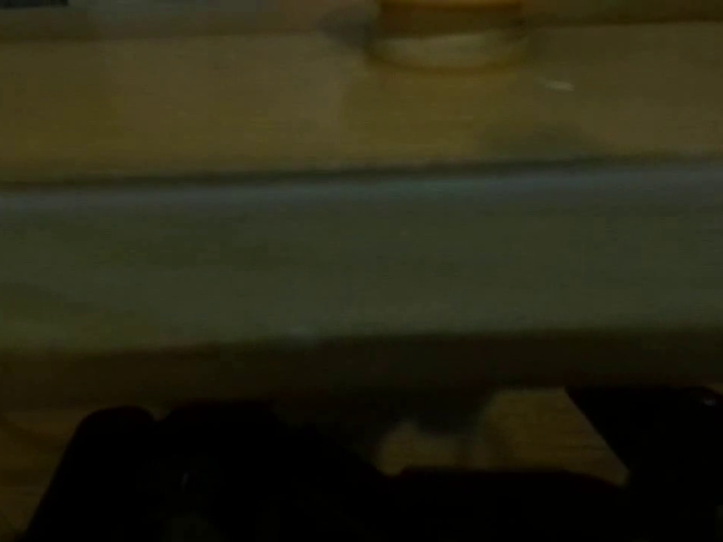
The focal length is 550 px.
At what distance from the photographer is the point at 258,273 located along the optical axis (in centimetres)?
7.1

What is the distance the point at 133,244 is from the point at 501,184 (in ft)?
0.160

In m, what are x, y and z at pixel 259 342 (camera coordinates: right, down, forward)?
(-0.014, 0.009, 0.072)

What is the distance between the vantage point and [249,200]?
0.071 metres

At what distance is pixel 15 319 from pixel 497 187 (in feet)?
0.214

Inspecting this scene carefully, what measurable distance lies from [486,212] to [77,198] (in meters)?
0.053

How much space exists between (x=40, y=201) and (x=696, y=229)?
0.085 metres

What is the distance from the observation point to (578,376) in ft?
0.261

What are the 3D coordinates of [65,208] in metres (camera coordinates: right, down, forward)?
(-0.039, -0.008, 0.069)

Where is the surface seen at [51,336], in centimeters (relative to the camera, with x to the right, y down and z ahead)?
(-4.1, 0.9, 7.0)

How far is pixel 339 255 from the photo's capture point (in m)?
0.072

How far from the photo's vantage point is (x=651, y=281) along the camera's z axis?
0.075 meters

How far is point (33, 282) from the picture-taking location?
69 millimetres

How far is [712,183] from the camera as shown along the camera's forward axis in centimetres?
7.5

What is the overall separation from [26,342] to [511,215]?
0.215ft

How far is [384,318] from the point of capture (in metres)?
0.073

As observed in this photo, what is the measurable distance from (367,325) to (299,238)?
14mm

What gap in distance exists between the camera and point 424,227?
0.239 ft
